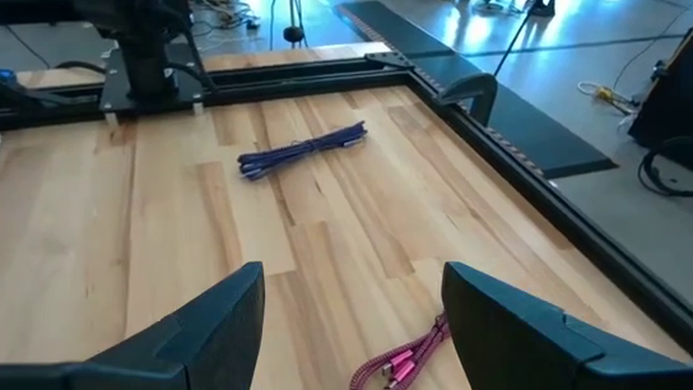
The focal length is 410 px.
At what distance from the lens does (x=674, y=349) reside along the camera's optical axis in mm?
310

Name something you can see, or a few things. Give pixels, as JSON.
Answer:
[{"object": "purple cable", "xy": [303, 149]}]

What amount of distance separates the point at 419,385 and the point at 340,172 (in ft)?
0.788

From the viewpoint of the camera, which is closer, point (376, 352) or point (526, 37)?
point (376, 352)

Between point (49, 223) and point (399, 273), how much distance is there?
12.66 inches

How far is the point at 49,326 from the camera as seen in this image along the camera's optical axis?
0.279m

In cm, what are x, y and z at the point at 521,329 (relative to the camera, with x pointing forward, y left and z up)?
(7.3, -3.1, -2.4)

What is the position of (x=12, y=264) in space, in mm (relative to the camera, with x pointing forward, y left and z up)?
(319, 278, -58)

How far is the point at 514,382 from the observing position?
76 millimetres

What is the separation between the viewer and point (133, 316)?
29.3 centimetres

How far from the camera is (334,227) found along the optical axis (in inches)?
15.09

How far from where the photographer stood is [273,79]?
60.5cm

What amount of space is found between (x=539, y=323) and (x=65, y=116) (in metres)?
0.578

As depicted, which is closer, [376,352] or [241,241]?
[376,352]

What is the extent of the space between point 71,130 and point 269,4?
3.489m

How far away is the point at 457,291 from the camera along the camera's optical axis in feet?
0.321

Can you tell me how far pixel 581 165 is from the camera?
201.5 centimetres

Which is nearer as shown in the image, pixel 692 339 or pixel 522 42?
pixel 692 339
